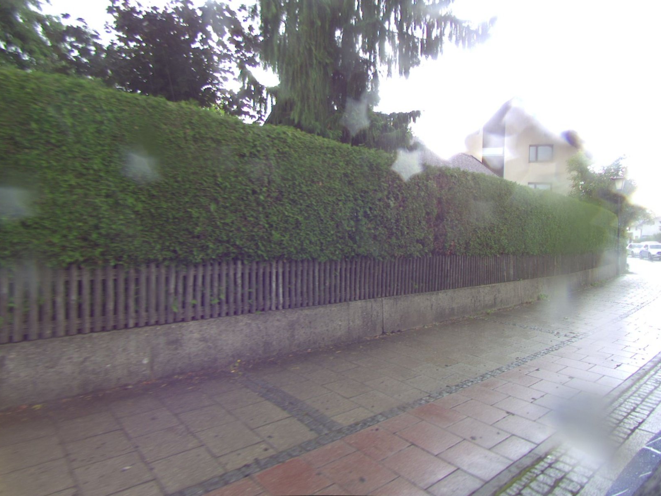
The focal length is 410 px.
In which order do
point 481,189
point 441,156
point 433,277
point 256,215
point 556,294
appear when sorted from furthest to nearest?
point 441,156
point 556,294
point 481,189
point 433,277
point 256,215

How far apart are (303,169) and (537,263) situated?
7.31 meters

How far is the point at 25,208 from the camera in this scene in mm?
3086

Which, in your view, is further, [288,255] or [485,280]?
[485,280]

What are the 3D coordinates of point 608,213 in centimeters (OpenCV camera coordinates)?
(1036, -124, 1537)

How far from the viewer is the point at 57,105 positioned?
322cm

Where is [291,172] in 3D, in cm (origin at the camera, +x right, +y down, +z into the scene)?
(-45, -83, 467)

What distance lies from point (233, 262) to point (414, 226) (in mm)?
2995

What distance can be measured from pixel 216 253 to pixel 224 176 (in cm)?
75

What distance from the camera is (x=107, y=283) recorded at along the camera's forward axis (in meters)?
3.58

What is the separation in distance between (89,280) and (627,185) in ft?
68.6

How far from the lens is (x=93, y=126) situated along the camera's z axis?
337 centimetres

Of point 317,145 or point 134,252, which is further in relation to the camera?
point 317,145

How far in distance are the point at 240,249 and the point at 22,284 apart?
73.9 inches

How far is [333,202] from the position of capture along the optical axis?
5.09 m

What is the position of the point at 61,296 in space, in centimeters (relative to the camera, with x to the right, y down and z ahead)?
(-217, 38, 330)

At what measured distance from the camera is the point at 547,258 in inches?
400

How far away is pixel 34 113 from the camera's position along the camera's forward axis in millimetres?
3106

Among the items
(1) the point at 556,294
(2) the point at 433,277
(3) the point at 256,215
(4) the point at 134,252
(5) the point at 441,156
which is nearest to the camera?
(4) the point at 134,252

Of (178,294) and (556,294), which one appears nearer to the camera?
(178,294)

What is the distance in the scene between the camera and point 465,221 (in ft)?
23.8

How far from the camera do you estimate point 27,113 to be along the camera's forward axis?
308 cm

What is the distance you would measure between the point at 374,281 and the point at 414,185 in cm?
155
